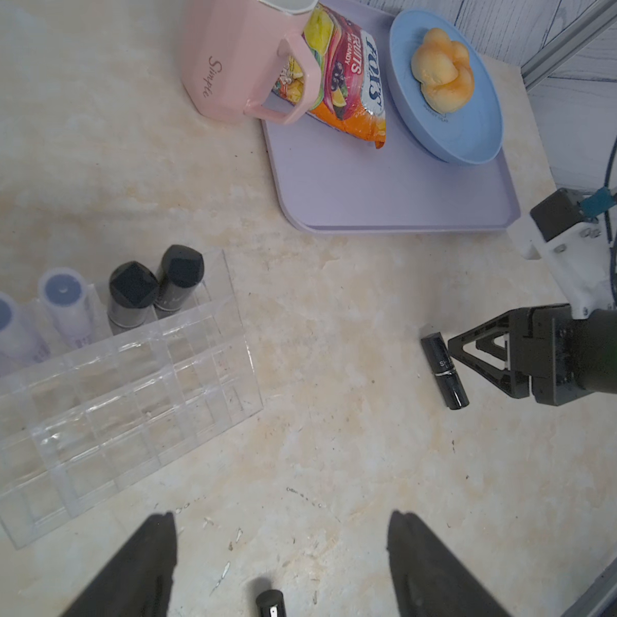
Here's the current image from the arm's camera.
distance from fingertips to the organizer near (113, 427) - 6.4 inches
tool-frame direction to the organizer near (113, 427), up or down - down
